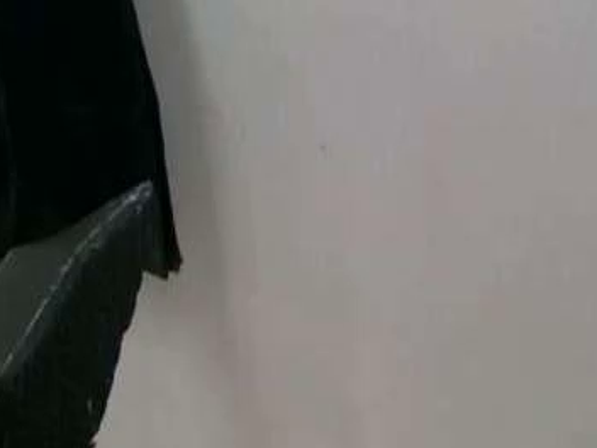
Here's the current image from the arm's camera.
[request] How far would I have to move to get from the bag seen at column 29, row 68 to the spot at column 306, row 279 in a straight line in inches?
[reply] Roughly 11.2 in.
[request] What's the camera depth reading for the spot at column 350, row 272 in inches?
[reply] 21.5 in from the camera.
[request] how far away is the bag seen at column 29, row 68 from the camera in this shot
Give it in inches.
[reply] It's about 18.6 in away.
[request] Which is closer to the camera if you compare the spot at column 133, row 394 and the spot at column 418, row 89?
[reply] The spot at column 418, row 89 is closer.
[request] Depth estimate for the spot at column 284, row 43, please. Give it in inches.
[reply] Its depth is about 19.4 in.
